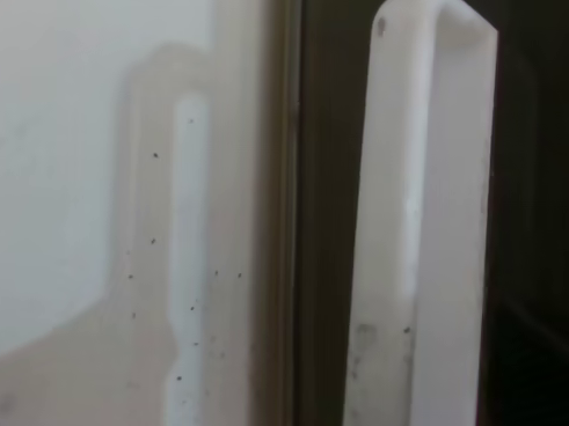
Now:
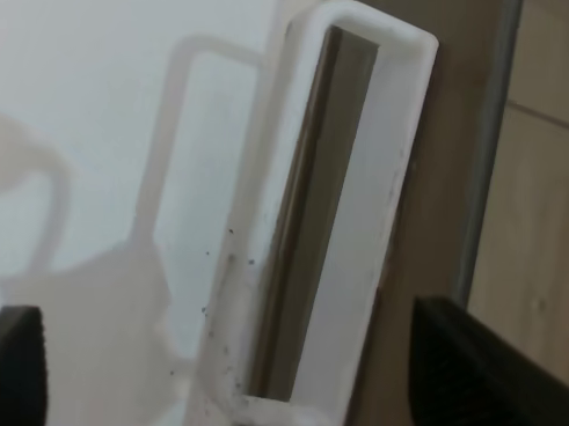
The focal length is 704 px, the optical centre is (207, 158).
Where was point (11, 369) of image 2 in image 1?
on the gripper
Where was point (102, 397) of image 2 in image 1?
out of view
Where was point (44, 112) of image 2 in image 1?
out of view
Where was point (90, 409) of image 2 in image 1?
out of view
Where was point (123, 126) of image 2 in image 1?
out of view
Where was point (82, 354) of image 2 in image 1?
out of view
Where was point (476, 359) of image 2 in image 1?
on the gripper
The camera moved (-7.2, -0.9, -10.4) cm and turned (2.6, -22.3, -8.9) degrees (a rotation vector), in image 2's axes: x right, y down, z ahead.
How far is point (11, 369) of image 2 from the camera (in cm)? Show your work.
Same point in image 1: it moves with the camera, so can't triangulate
Estimated depth: about 11.3 cm
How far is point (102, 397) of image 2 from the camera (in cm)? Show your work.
Same point in image 1: out of view, so can't triangulate
Estimated depth: about 20.0 cm
